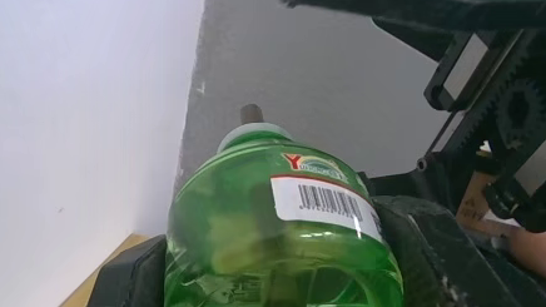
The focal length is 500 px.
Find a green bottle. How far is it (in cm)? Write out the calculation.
Position in the image: (283, 281)
Opposite edges: (168, 251), (390, 251)
Size in pixels = 390 - 168 = 222 px
Physical size ≈ 3.8 cm
Distance from the camera = focal length · physical size / size in pixels = 500 · 3.8 / 222 = 8.6 cm
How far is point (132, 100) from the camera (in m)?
0.431
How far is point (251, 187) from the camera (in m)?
0.086
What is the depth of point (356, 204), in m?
0.088
